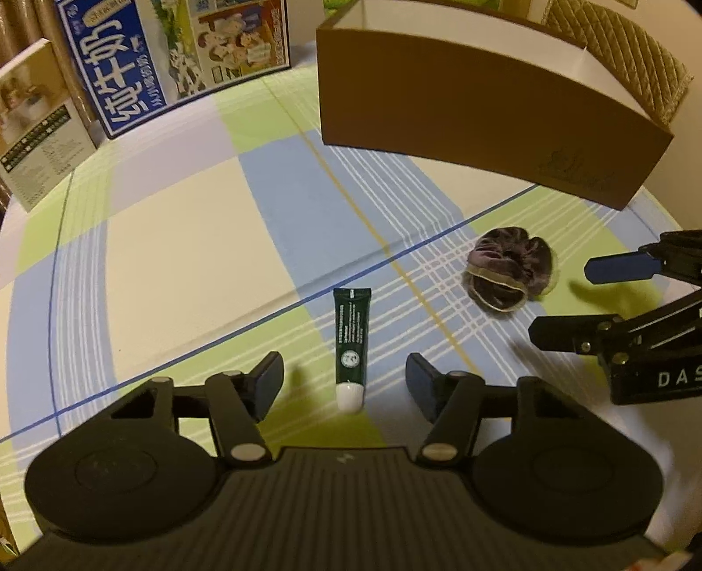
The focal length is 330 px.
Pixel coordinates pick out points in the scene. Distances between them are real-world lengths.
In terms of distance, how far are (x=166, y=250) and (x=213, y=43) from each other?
296mm

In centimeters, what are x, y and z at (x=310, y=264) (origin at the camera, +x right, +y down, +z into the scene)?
(-2.5, -1.1, 23.4)

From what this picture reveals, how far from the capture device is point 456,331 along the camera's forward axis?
0.206m

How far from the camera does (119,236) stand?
25.0 cm

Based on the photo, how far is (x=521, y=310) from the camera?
0.212 metres

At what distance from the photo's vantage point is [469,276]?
22.8 cm

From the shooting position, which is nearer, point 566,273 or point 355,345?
point 355,345

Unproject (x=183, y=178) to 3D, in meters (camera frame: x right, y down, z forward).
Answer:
(-0.160, -0.100, 0.286)

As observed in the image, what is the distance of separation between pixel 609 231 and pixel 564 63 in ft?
0.973

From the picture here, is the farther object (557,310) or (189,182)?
(189,182)

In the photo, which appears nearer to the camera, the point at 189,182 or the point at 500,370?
the point at 500,370

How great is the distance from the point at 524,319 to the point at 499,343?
3.0 cm

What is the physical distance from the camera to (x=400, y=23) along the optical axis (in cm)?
36.2

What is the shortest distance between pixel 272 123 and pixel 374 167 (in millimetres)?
136

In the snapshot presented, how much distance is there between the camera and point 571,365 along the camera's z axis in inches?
7.37

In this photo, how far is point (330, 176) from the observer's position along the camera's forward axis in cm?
28.1

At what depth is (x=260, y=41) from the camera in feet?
1.153

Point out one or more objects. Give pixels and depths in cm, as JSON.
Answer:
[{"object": "table", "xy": [184, 246], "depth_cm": 24.2}, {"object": "dark green tube", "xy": [349, 343], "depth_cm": 19.3}]
